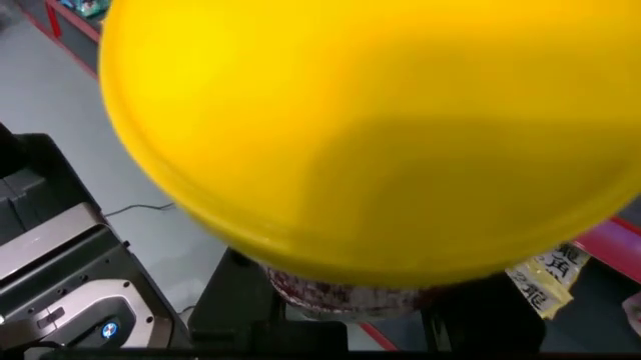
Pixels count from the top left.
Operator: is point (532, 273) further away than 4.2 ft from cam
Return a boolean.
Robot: false
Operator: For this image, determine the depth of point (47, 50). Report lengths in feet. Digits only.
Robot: 6.5
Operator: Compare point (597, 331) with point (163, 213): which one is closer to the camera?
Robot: point (597, 331)
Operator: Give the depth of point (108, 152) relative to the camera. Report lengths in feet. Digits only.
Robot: 5.1
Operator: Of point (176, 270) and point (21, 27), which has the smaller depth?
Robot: point (176, 270)
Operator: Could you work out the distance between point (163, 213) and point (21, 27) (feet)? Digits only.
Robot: 6.0
